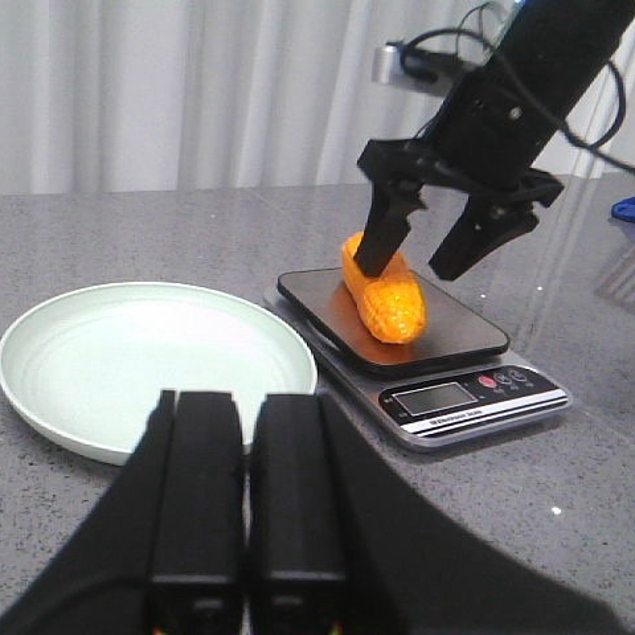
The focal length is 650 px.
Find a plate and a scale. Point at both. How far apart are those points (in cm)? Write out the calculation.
Plate: at (86, 360), depth ≈ 43.4 cm
Scale: at (445, 389), depth ≈ 42.5 cm
Difference across the image ≈ 23.7 cm
Depth difference = 43.4 - 42.5 = 0.9 cm
Distance = √(difference across the image² + depth difference²) = √(23.7² + 0.9²) = 23.7 cm
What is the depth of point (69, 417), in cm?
38.0
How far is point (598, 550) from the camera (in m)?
0.343
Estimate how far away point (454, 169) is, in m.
0.396
